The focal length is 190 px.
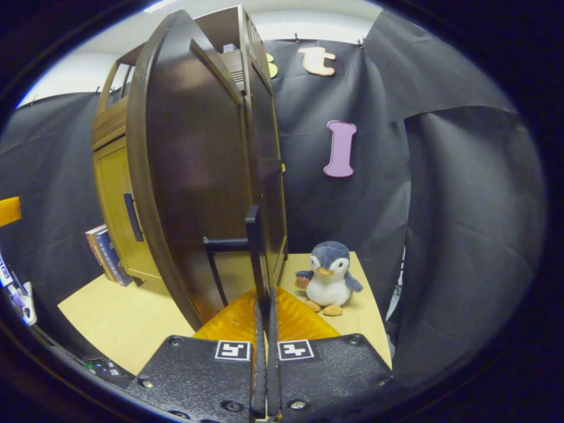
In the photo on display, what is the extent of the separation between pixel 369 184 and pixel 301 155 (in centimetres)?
36.6

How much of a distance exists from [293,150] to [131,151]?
0.83 metres

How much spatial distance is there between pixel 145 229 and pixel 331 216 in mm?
888

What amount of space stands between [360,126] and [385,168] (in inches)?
10.32

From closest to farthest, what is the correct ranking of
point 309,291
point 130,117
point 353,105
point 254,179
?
point 130,117
point 254,179
point 309,291
point 353,105

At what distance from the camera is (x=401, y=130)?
751 mm

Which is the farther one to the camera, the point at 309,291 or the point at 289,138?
the point at 289,138

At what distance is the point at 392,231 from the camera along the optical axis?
34.64 inches

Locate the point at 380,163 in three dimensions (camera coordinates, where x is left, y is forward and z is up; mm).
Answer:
(-490, 814, 267)

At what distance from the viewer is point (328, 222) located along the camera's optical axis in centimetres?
92.4

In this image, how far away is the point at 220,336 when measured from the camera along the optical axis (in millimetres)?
69

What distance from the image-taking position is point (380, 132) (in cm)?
77.4

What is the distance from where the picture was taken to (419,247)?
2.290 ft

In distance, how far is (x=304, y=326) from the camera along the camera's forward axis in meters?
0.08

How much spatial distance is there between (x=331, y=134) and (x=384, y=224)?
0.57 metres

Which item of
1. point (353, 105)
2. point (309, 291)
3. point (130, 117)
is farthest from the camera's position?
point (353, 105)

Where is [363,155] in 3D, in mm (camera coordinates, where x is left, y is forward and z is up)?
(-396, 812, 305)

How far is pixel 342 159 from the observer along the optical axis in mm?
811

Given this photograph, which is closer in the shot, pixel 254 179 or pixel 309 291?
pixel 254 179

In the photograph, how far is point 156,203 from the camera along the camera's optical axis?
84 millimetres

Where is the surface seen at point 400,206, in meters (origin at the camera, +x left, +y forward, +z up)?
(-0.619, 0.843, 0.033)

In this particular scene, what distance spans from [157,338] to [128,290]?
13.14 inches

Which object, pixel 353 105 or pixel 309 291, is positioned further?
pixel 353 105
